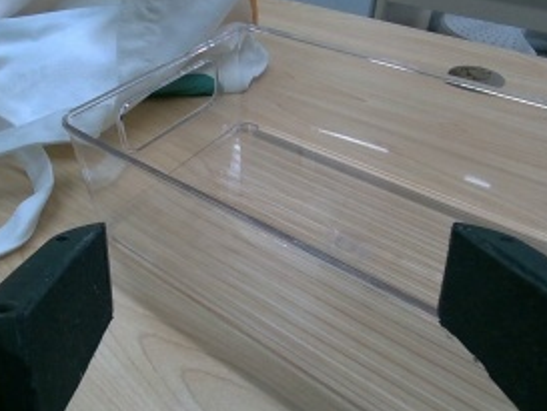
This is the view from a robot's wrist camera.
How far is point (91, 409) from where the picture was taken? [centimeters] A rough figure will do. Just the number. 18
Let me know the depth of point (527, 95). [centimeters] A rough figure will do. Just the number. 40
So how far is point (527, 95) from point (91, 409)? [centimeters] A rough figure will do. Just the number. 42
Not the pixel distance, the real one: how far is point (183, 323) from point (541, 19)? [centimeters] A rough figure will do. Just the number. 142
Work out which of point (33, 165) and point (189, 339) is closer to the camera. point (189, 339)
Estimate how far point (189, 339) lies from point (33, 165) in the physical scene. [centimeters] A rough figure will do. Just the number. 17
